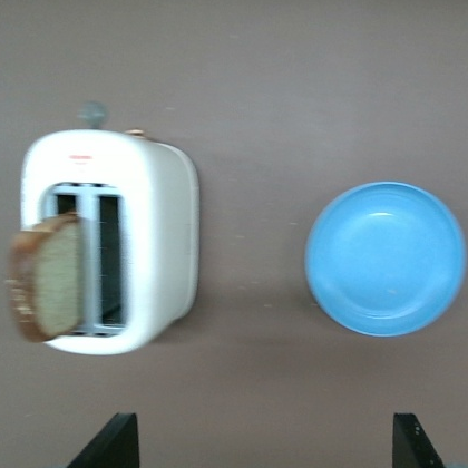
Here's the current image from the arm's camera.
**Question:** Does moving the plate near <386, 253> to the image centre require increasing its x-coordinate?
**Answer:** No.

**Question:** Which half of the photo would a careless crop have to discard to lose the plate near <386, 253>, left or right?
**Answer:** Right.

